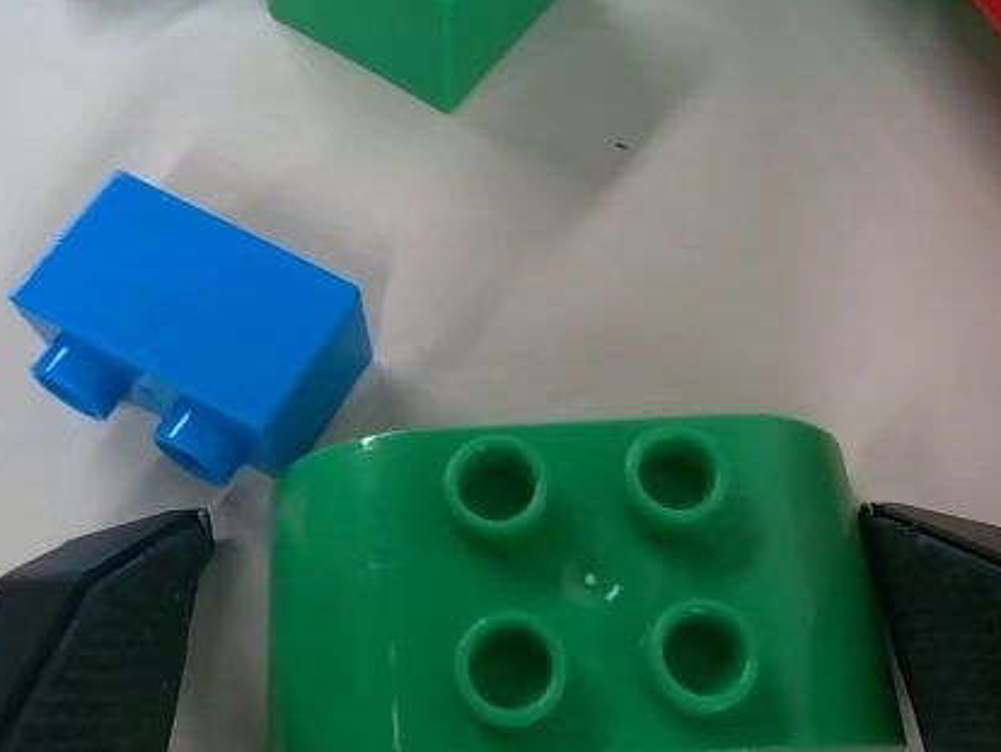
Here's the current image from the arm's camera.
In camera coordinates, the small blue block at x=194, y=351 has a depth of 10 cm.
The rounded green block at x=574, y=598 appears at a camera distance of 8 cm.
The true width of the small blue block at x=194, y=351 is 2 cm.
Lengthwise, the small blue block at x=194, y=351 comes in at around 3 cm.
